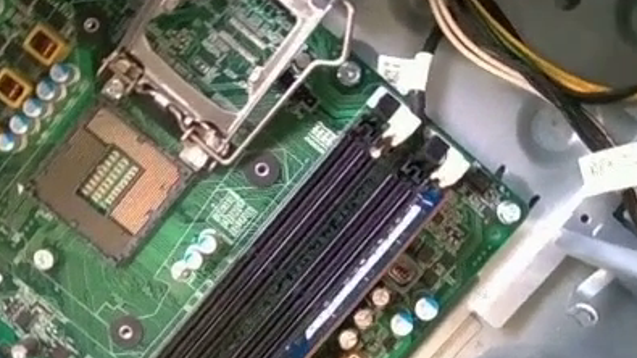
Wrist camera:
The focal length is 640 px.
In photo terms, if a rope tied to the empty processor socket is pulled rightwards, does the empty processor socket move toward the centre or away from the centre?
toward the centre
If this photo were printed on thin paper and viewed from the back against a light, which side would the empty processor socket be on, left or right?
right
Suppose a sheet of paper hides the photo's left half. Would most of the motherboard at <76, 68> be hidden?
yes
